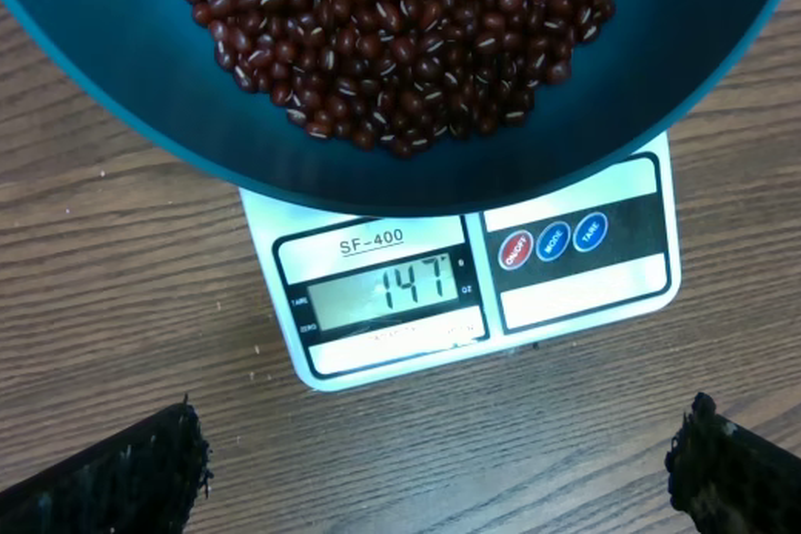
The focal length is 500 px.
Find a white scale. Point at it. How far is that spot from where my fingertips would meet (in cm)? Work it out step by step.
Where the fingertips would meet: pixel (445, 435), depth: about 9.5 cm
White scale: pixel (408, 294), depth: about 18.4 cm
Ahead = object depth - fingertip depth = 18.4 - 9.5 = 8.9 cm
Right of the fingertips: about -1.4 cm
Down from the fingertips: about -2.0 cm
Total distance = sqrt(ahead^2 + right^2 + down^2) = sqrt(8.9^2 + (-1.4)^2 + (-2.0)^2) = 9.2 cm
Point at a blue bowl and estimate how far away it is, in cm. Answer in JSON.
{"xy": [111, 26], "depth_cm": 10.8}
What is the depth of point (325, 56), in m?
0.138
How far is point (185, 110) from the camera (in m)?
0.110
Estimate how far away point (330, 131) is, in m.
0.144
